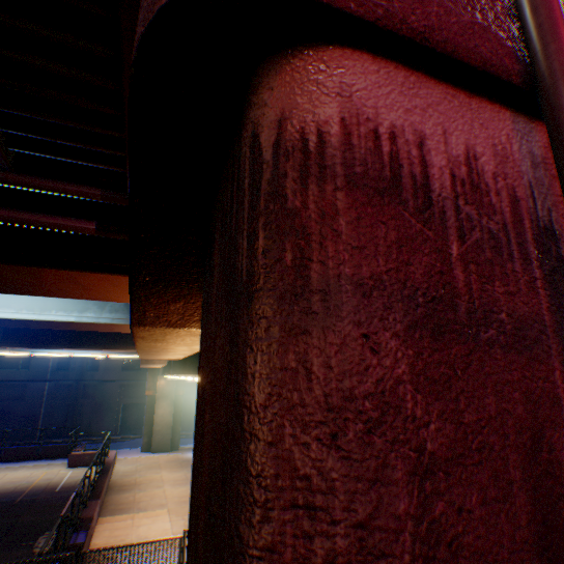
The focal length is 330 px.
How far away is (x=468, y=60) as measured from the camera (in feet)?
5.75

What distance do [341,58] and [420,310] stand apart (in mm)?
1196

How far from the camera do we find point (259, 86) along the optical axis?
1.55 metres

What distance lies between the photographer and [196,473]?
1869 mm

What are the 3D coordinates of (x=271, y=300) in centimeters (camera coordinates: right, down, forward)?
(-4, 7, 124)

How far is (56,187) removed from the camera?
4484 millimetres

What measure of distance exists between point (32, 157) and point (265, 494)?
5693mm

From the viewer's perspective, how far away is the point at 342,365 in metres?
1.16

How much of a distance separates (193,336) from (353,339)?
4.21 m

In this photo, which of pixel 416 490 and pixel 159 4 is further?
pixel 159 4

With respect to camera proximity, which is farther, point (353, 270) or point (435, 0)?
point (435, 0)

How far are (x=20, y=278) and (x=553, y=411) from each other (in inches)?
247

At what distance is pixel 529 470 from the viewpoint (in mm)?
1317

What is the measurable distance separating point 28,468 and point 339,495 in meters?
30.1

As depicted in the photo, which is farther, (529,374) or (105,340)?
(105,340)

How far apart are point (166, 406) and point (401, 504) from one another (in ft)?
101

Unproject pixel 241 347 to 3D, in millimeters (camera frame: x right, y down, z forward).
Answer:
(-159, 256, 1283)

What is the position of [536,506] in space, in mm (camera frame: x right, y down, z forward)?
(973, 858, 1285)

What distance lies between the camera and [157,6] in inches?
54.9

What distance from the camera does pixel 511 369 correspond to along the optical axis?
1420 mm

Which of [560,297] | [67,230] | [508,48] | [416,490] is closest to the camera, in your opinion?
[416,490]

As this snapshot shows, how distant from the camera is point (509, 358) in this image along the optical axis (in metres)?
1.43

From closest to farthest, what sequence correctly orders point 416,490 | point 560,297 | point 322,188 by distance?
point 416,490
point 322,188
point 560,297
